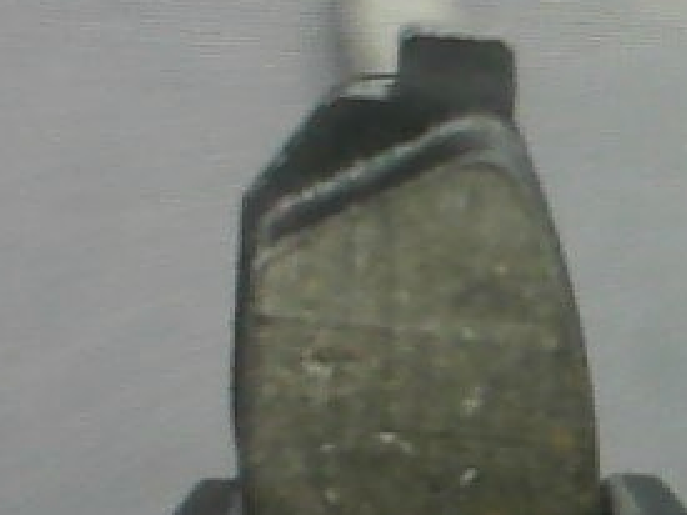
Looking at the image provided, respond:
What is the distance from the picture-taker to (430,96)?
4.61 inches

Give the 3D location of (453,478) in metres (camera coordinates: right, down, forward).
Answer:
(0.010, 0.021, 0.117)

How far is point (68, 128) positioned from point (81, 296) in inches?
2.07

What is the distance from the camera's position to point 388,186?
11.5 centimetres

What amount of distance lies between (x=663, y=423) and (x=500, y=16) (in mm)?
145

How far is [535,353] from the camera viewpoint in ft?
0.379

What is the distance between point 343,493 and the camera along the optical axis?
117mm

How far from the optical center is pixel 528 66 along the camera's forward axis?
0.394 metres

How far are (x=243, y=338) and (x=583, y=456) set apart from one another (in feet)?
0.112

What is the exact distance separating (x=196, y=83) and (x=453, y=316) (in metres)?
0.266

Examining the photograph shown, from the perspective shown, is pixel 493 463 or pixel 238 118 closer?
pixel 493 463

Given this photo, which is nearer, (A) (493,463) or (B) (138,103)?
(A) (493,463)

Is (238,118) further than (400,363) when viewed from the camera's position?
Yes

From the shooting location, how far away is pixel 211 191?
1.163ft

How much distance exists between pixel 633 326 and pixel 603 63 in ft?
0.312

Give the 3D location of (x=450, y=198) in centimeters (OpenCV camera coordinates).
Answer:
(1.0, -0.5, 11.5)

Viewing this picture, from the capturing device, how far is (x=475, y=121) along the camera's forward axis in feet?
0.377

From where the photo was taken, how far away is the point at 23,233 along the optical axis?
0.339m

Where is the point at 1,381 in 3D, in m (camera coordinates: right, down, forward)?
(-0.086, 0.031, 0.320)

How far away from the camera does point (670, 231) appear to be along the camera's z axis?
0.373 metres

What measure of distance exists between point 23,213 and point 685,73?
216 millimetres
